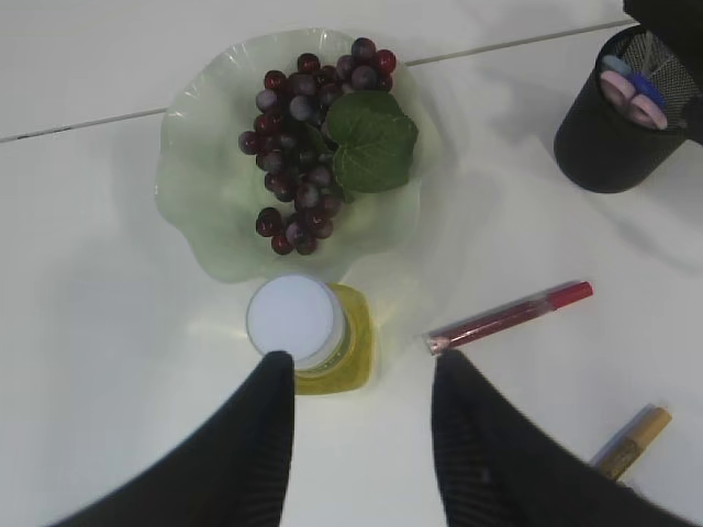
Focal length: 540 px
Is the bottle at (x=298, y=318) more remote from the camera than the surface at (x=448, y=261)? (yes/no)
no
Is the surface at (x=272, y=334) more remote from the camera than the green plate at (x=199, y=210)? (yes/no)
no
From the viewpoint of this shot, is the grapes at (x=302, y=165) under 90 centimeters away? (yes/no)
yes
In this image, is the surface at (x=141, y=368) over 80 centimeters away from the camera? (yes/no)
no
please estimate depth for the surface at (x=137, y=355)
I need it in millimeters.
433 millimeters
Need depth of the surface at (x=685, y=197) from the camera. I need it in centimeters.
43.6 centimeters
